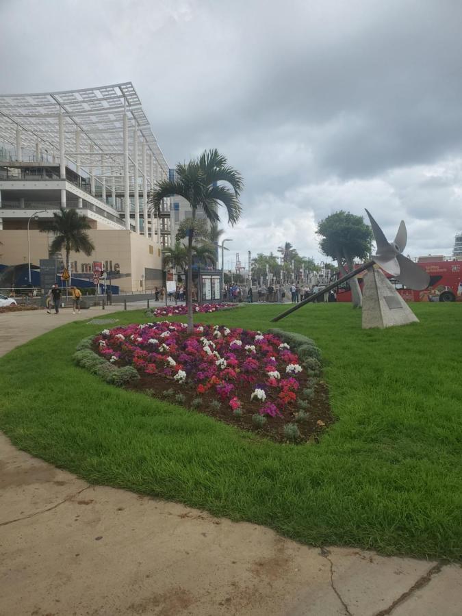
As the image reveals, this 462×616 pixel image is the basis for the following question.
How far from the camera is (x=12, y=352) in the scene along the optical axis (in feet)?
31.6

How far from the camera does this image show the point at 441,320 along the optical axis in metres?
11.5

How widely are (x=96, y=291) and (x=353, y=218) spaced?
2049 centimetres

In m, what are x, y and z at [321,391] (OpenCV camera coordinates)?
(1.20, 1.11, 5.47)

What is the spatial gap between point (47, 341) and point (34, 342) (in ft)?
1.87

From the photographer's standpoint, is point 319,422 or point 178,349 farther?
point 178,349

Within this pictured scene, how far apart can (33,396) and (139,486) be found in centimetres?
317

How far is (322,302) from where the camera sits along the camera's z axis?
2838cm

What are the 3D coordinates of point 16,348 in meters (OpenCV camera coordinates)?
(-5.36, 1.02, 10.29)

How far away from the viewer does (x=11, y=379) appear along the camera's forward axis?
6715mm

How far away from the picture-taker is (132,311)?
21547 millimetres

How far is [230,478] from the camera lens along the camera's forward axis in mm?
3090

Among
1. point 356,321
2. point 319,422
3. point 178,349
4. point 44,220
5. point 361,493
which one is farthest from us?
point 44,220

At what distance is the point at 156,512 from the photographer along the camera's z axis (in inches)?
110

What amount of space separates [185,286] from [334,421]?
33.1 metres

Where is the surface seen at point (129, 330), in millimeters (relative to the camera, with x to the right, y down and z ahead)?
(-2471, 539, 9992)

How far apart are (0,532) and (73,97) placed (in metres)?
58.8

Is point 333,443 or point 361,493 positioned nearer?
point 361,493

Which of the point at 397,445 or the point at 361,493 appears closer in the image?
the point at 361,493

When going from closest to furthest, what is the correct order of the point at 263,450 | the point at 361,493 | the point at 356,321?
the point at 361,493, the point at 263,450, the point at 356,321

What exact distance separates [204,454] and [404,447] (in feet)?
5.77

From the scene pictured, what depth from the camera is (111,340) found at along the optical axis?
30.0ft

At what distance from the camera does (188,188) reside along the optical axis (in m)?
9.55
